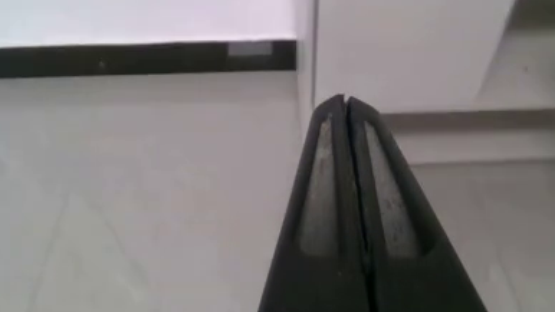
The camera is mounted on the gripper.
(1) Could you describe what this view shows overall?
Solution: A dark gripper with grey inset panels points into the scene from the bottom edge. Beyond it are pale, smooth surfaces, with white furniture-like panels along the top and a dark horizontal strip at the upper left. The picture is somewhat blurry, and no small loose objects stand out.
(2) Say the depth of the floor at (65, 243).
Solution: ~51.0 centimeters
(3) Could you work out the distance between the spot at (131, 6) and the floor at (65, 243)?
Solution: ~29.2 centimeters
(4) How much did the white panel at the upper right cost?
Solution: I can't tell from the photo.
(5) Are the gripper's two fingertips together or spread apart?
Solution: Together
